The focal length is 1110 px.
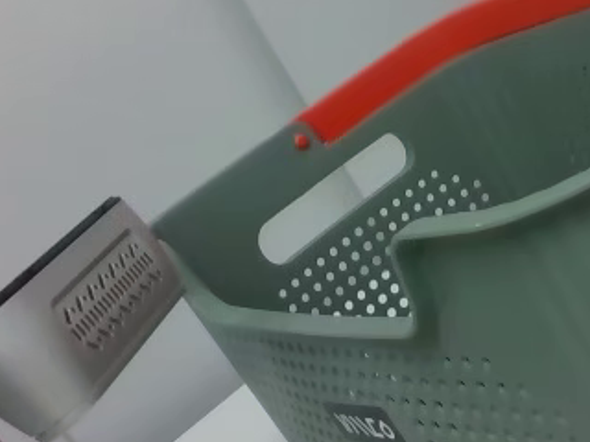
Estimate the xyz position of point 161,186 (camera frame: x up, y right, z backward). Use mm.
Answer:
(26, -102, -876)

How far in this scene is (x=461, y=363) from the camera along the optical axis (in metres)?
0.344

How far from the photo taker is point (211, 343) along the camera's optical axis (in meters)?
0.900

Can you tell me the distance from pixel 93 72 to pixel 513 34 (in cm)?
37.1

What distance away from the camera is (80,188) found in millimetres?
857

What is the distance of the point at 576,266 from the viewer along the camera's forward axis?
11.22 inches

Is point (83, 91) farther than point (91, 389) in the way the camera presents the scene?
Yes

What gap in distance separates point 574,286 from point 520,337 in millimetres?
31

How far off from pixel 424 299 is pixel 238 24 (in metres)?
0.582

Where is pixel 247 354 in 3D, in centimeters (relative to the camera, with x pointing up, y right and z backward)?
(-6.0, -2.1, -50.1)

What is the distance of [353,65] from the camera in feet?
2.568

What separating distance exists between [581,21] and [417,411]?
0.822 feet

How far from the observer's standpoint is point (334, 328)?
0.389 m

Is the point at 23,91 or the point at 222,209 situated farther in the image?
the point at 23,91

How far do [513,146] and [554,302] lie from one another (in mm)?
337

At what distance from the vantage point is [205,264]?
56.7cm

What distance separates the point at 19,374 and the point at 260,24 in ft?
1.639

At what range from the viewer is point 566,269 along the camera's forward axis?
286 mm

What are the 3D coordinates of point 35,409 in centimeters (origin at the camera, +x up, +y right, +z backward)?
(-6.6, -8.9, -40.1)

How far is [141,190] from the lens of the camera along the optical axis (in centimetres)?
87.1

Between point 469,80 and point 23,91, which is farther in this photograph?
point 23,91

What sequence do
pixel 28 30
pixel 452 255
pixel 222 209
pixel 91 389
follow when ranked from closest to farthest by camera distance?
pixel 452 255
pixel 91 389
pixel 222 209
pixel 28 30

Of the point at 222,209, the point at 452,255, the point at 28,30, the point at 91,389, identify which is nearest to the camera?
the point at 452,255
